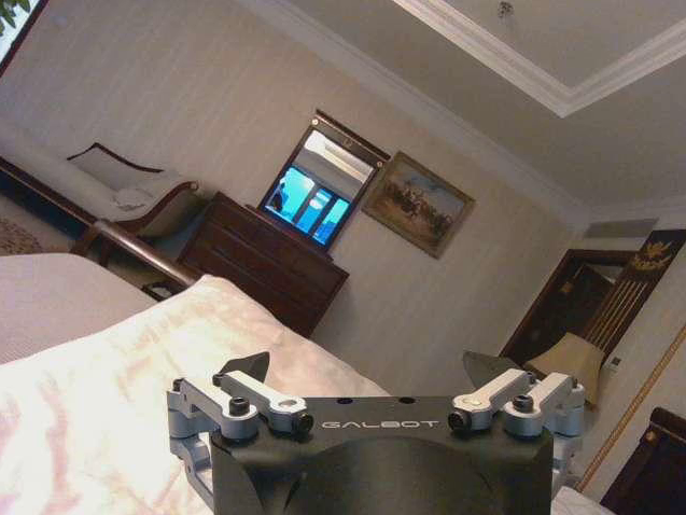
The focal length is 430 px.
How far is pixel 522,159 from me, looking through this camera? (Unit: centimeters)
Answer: The camera is 366.0 centimeters from pixel 522,159.
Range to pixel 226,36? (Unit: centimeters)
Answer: Pixel 226,36 sits about 357.3 centimeters away.
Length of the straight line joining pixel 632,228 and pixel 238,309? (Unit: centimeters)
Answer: Around 301.6 centimeters.
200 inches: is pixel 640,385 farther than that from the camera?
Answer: no
